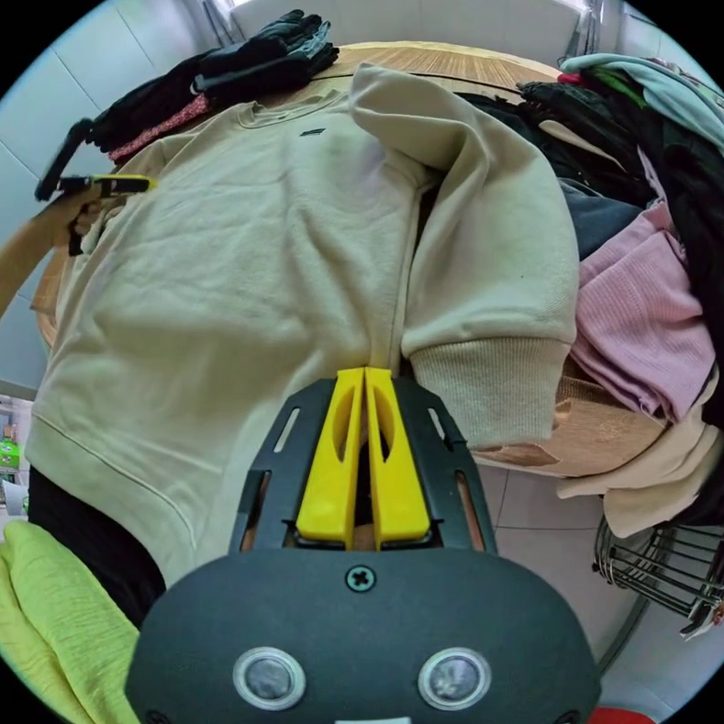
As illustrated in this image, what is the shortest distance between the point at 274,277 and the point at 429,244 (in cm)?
12.0

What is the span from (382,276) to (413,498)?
14.0cm

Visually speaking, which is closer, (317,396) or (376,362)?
(317,396)

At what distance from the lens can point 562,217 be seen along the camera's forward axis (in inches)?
6.01

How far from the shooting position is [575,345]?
148mm

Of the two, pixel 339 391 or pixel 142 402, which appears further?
pixel 142 402

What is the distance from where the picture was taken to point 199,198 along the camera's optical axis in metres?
0.276

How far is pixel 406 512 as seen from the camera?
6.0 centimetres

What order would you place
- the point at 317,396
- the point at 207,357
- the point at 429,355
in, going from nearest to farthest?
the point at 317,396 → the point at 429,355 → the point at 207,357

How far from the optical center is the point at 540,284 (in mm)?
136

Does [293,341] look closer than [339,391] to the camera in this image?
No

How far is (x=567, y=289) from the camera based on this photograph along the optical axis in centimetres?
13.1

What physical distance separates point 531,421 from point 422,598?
0.124m

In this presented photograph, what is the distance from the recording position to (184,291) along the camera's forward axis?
0.221m

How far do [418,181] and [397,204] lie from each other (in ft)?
0.154

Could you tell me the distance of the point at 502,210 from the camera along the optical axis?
17.9 centimetres

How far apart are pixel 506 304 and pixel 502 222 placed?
0.097m

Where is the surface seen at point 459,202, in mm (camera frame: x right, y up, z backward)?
(74, 124, -169)

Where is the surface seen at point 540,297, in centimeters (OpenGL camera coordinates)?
(10.6, 4.1, -13.0)

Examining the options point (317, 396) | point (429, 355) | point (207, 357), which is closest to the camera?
point (317, 396)

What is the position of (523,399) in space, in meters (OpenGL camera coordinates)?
(0.092, -0.020, -0.128)

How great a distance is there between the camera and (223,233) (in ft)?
0.777

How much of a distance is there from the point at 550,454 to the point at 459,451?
197mm
